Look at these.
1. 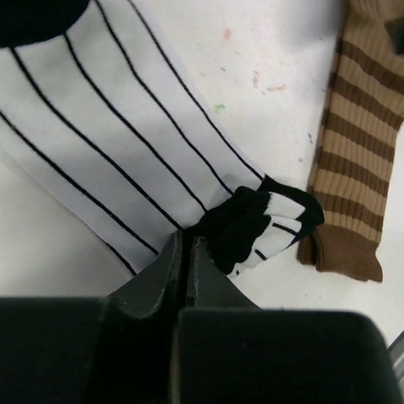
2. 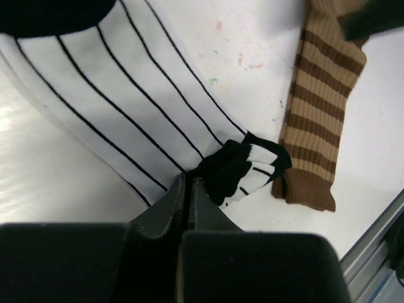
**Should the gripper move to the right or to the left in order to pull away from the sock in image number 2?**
right

